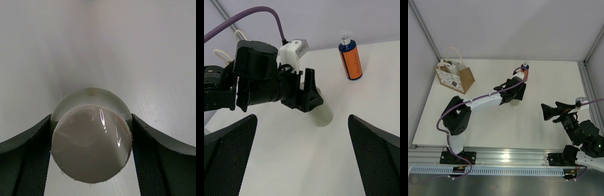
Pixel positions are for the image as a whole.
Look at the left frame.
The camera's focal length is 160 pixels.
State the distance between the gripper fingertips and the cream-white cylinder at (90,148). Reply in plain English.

Measured from the fingertips, the cream-white cylinder at (90,148) is 5.3cm away.

